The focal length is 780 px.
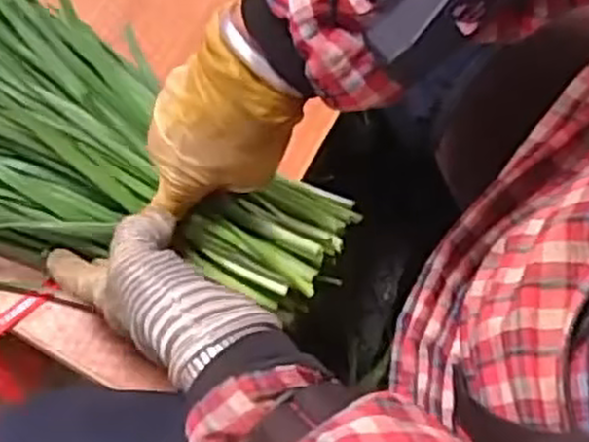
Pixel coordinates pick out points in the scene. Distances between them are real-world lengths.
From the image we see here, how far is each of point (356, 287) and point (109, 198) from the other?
1.132ft

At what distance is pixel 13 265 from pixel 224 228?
0.170 metres

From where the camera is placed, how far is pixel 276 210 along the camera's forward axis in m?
0.480

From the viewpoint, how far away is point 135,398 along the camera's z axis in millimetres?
421

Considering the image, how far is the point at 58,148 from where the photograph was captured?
476 mm

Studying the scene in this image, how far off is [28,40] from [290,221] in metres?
0.223

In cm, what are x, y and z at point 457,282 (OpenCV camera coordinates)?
(9.0, 3.4, 45.6)

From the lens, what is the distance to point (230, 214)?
1.542 feet

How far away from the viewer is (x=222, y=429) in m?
0.339

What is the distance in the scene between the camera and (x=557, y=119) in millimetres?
488

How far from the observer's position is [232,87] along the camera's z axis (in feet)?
1.274

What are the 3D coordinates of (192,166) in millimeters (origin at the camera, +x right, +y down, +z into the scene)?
(-57, -30, 427)

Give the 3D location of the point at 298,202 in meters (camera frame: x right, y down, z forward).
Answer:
(0.002, -0.012, 0.492)

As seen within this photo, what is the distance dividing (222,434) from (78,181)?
214 millimetres

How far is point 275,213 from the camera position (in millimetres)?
478

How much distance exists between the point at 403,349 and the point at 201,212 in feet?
0.459

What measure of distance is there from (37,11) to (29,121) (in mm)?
111

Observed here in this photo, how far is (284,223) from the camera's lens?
0.475 meters
